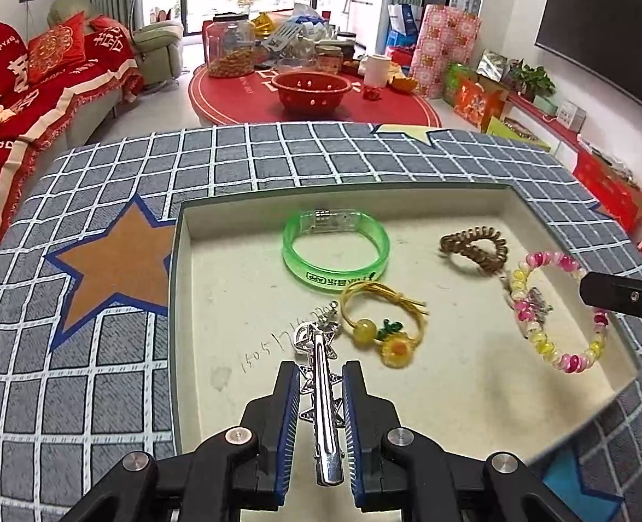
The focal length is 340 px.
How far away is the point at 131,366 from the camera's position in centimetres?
16.9

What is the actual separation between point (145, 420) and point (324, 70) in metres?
1.09

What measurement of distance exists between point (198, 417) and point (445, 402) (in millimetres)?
134

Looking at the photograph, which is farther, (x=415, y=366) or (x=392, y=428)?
(x=415, y=366)

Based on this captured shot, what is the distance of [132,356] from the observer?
173mm

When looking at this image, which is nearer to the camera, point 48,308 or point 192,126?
point 48,308

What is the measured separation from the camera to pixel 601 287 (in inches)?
5.30

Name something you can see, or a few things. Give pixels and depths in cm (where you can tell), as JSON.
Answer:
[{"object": "brown coil hair tie", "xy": [473, 246]}, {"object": "green bangle", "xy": [335, 256]}, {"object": "silver star hair clip", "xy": [321, 403], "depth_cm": 11.2}, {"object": "bowl", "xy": [312, 91], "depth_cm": 64.3}, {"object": "flower", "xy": [397, 350], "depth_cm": 18.0}, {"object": "beige tray", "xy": [186, 217], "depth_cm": 22.5}]

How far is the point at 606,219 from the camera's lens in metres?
0.35

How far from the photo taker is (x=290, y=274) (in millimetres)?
223

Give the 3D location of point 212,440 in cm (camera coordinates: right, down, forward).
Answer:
(-2.6, 4.2, 6.9)

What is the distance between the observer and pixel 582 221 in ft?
1.09

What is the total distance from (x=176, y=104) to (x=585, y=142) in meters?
2.49

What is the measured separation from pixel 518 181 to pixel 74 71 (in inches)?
72.37

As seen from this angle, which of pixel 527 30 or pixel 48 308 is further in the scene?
pixel 527 30

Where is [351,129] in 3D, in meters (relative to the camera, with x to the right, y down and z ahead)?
(0.039, -0.167, 0.405)

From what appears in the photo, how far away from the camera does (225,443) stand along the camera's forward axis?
69mm

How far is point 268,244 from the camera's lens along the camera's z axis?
242 mm
